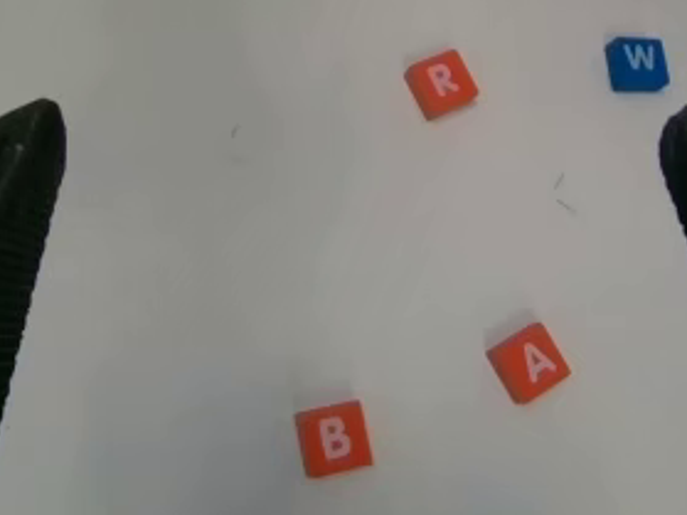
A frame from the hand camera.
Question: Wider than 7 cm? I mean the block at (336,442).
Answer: no

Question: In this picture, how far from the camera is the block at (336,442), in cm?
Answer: approximately 36.5 cm

